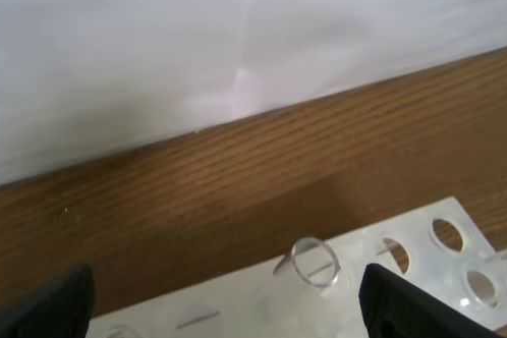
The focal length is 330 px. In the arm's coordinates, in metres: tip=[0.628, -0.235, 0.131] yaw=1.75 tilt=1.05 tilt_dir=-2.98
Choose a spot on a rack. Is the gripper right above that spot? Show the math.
Rack: pixel (348, 303)
Going straight down, the gripper lands at: (222, 316)
Offset right in the image ≈ 0.055 m
Offset up in the image ≈ 0.006 m
Image right, in the arm's axes = (cos(yaw), sin(yaw)) = (cos(1.75), sin(1.75)) = (-0.178, 0.984)
Image up, in the arm's axes = (-sin(yaw), cos(yaw)) = (-0.984, -0.178)
Move = offset right × image right + offset up × image up = 0.055 × (-0.178, 0.984) + 0.006 × (-0.984, -0.178) = (-0.016, 0.053) m
Goal = tip + move = (0.628, -0.235) + (-0.016, 0.053) = (0.612, -0.182) m
Length of the move = √((-0.016)² + 0.053²) = 0.055 m
Lined up (within 0.02 m)? 0.055 ≥ 0.02, so no
